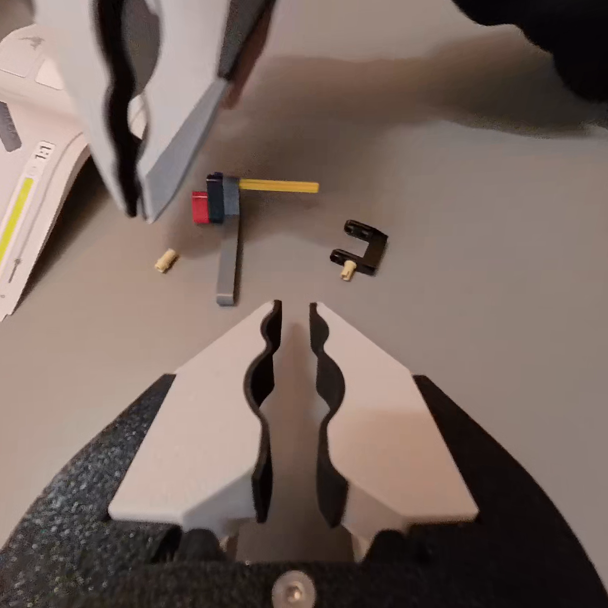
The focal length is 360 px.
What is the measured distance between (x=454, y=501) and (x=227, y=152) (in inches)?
8.54

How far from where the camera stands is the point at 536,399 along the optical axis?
0.165 meters

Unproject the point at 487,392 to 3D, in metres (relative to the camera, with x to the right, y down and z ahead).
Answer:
(0.084, 0.042, 0.165)

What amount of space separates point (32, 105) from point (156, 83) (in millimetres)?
136

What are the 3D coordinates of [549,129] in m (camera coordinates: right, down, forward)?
(0.157, -0.109, 0.253)

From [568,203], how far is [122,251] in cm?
25.0

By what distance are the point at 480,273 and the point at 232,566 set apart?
0.614 ft

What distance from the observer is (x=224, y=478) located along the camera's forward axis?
6.6 centimetres

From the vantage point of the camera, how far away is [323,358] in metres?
0.105

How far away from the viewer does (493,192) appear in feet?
0.735

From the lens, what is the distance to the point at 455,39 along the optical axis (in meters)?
0.293

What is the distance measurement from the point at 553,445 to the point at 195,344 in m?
0.165

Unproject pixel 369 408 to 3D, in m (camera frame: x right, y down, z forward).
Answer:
(0.016, 0.025, 0.084)

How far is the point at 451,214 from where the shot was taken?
0.214 metres

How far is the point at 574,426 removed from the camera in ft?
0.524

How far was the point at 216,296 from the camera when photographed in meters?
0.172

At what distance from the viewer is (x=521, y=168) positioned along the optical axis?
235 millimetres
